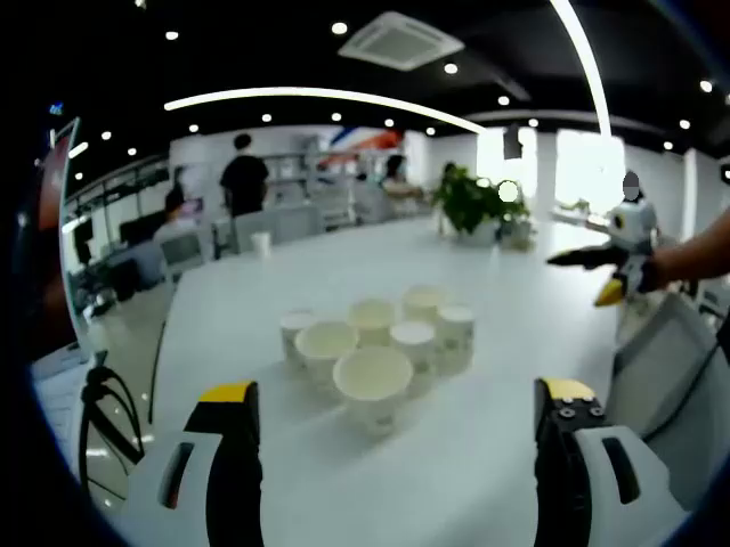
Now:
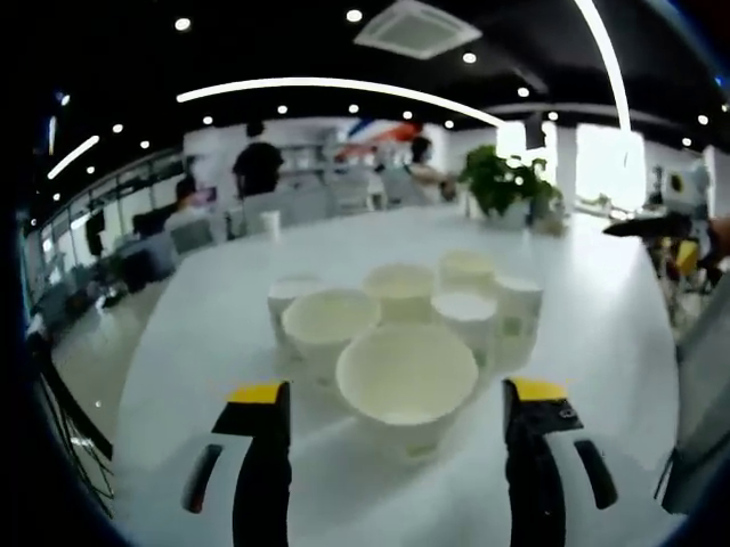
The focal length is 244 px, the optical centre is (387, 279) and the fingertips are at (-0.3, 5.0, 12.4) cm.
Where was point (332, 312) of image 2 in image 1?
[326, 337]
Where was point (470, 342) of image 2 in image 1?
[414, 358]
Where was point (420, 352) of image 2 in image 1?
[381, 364]
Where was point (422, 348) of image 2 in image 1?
[382, 361]
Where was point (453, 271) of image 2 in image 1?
[410, 305]
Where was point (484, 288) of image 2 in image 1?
[430, 318]
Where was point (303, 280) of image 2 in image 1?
[302, 313]
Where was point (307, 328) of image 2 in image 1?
[310, 348]
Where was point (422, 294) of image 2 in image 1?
[386, 325]
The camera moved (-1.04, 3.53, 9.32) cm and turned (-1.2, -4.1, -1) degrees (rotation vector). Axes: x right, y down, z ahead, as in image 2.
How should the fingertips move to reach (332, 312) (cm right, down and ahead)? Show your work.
Match in image 1: (326, 337)
Lens distortion: too large to triangulate
Depth ≈ 17.6 cm
Right of the camera ≈ -4.1 cm
Down from the camera ≈ 2.5 cm
From the fingertips = (right, down, depth) − fingertips = (-4.1, 2.5, 17.6) − (-0.3, 5.0, 12.4) = (-3.8, -2.5, 5.2) cm
Would closing now pinch that exact spot? no
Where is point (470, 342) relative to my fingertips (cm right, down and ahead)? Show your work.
Match in image 1: (414, 358)
Lens distortion: too large to triangulate
Depth ≈ 15.4 cm
Right of the camera ≈ 5.6 cm
Down from the camera ≈ 4.2 cm
From the fingertips = (right, down, depth) − fingertips = (5.6, 4.2, 15.4) − (-0.3, 5.0, 12.4) = (5.9, -0.8, 3.0) cm
Would closing now pinch that exact spot? no
